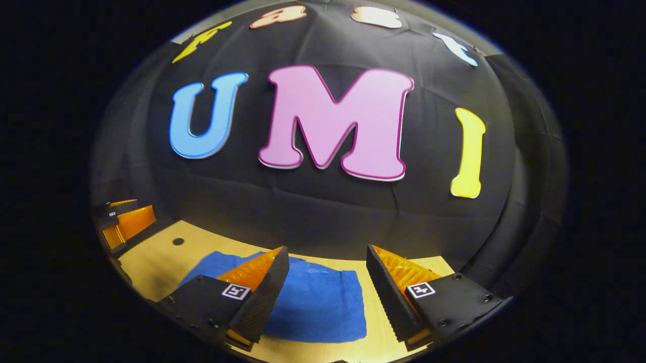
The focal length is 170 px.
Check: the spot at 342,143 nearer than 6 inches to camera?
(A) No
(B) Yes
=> (A)
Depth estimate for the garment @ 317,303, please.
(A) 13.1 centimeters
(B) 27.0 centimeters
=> (B)
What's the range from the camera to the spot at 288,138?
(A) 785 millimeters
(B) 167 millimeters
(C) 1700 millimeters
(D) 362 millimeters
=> (D)
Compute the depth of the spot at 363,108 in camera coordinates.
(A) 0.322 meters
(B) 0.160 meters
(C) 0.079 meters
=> (A)
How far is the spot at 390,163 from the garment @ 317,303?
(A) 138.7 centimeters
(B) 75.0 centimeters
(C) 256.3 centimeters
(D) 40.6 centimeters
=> (D)
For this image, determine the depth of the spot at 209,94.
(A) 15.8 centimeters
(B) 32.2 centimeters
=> (B)
